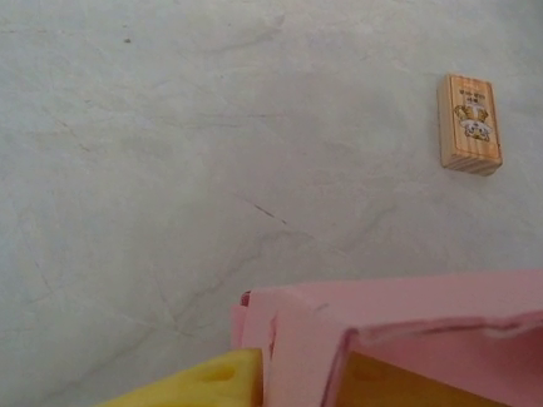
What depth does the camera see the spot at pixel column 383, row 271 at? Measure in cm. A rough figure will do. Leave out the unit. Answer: 24
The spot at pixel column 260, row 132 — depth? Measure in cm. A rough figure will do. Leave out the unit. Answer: 26
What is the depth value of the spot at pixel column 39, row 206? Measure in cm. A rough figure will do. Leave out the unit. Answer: 22
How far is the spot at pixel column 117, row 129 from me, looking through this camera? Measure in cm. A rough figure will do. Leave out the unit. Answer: 25
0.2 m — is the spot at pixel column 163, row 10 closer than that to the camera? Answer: no
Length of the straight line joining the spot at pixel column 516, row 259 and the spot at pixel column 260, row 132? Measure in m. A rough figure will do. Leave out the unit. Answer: 0.15
